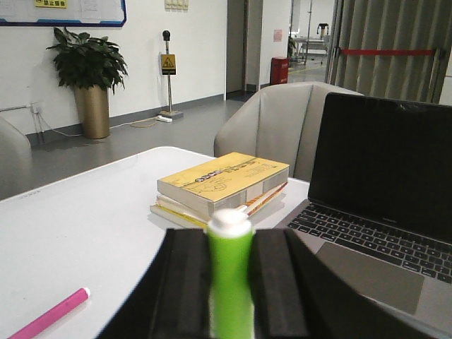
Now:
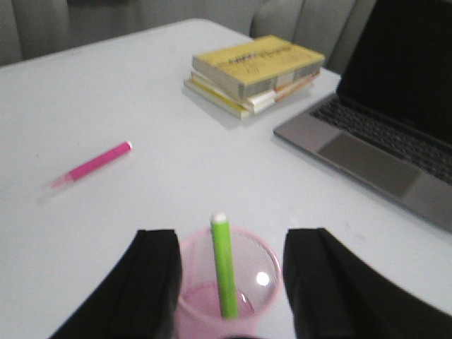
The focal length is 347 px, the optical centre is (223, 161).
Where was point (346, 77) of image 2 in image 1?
[314, 182]
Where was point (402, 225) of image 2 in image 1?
out of view
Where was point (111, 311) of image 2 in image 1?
on the gripper
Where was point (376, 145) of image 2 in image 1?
[365, 251]
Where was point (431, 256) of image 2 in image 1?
out of view
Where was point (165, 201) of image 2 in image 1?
out of view
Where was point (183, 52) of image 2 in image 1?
[148, 177]
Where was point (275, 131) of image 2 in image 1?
hidden
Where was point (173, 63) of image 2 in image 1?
[138, 190]
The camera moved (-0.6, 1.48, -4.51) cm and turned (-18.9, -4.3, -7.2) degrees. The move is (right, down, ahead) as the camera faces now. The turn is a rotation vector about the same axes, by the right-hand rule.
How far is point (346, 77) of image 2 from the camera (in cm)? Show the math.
Match in image 1: (314, 182)
Lens distortion: small
With the camera's turn undone = (314, 182) rotated by (18.9, 4.3, 7.2) degrees = (350, 78)
Parallax in x = 350 - 346 = 4 px, too small to triangulate
Depth ≈ 66.3 cm
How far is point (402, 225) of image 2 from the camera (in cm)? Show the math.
Match in image 1: out of view, so can't triangulate
Depth ≈ 45.7 cm
